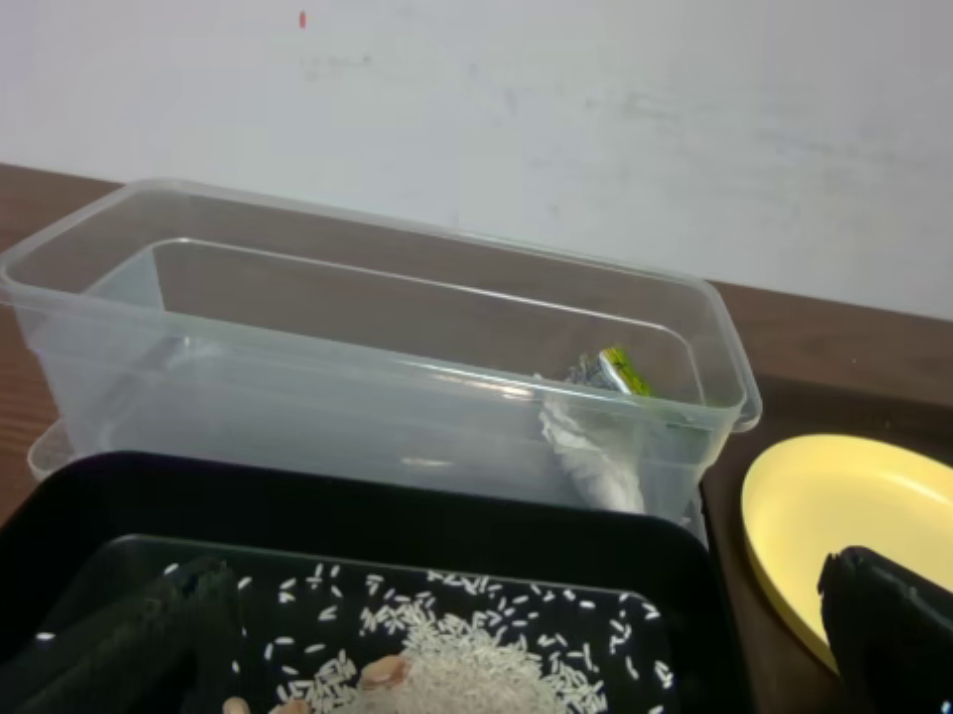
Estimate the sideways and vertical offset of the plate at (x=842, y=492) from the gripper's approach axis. Right: 7.3 in, down: 6.4 in
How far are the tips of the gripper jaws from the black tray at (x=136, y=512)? 9.5 in
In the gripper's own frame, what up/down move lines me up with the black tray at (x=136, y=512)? Down: 4.1 in
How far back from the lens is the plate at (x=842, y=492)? 14.8 in
